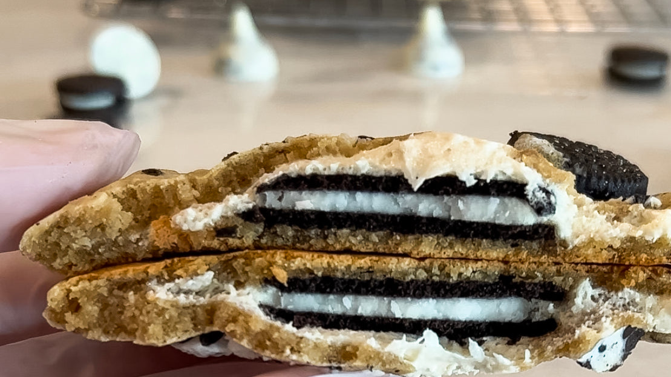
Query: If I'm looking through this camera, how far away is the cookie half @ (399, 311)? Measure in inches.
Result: Roughly 7.4 inches.
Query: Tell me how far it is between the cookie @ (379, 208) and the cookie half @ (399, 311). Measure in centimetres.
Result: Somewhere around 1.7 centimetres.
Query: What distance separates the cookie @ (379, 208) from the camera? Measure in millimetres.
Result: The camera is 183 millimetres from the cookie @ (379, 208).
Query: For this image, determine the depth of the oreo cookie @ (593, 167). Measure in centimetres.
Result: It's 19.0 centimetres away.
